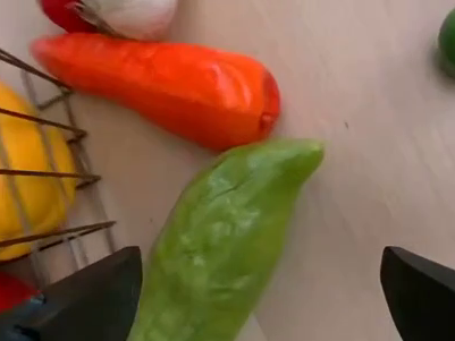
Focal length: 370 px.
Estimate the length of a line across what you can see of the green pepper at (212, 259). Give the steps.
Actual size ≈ 4.8 cm
Opposite edges: (158, 236), (267, 284)
Apparent size = √((267 − 158)² + (284 − 236)²) = 119 px
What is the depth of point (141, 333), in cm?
14.5
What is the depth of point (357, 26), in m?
0.152
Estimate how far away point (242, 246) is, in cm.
13.3
